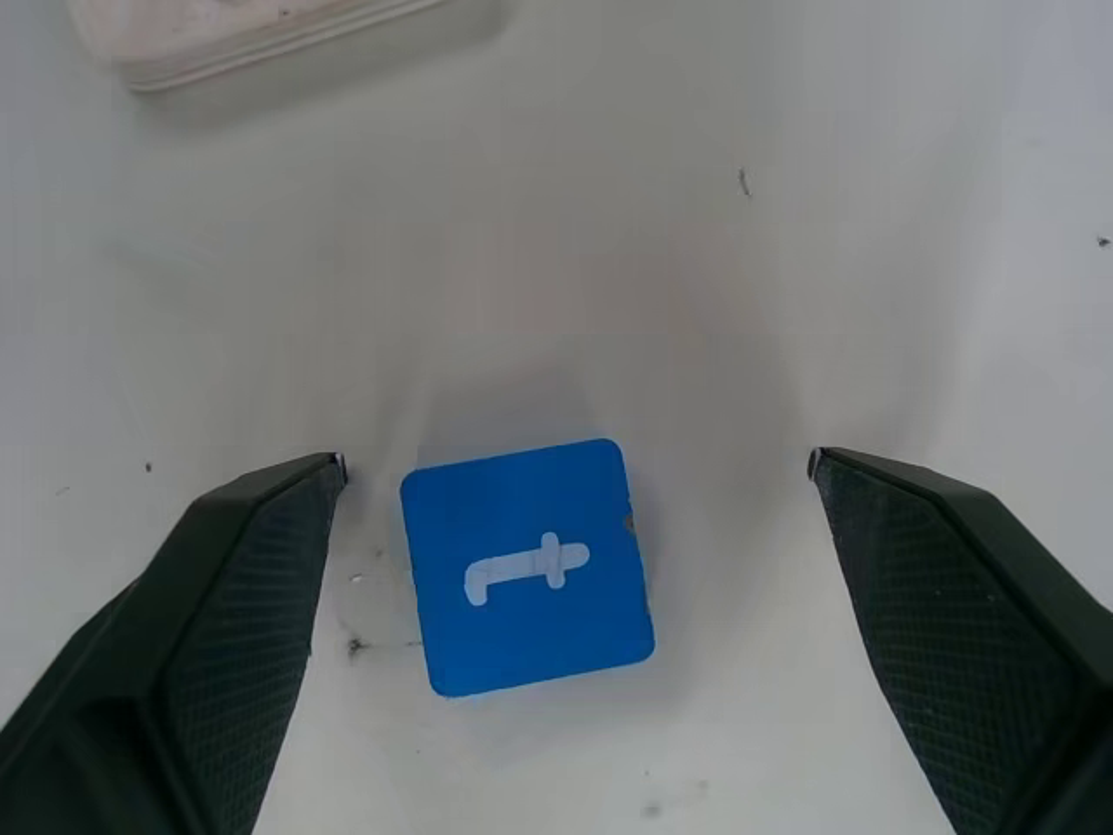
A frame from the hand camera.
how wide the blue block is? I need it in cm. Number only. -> 3.0
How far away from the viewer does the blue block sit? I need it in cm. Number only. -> 9.3
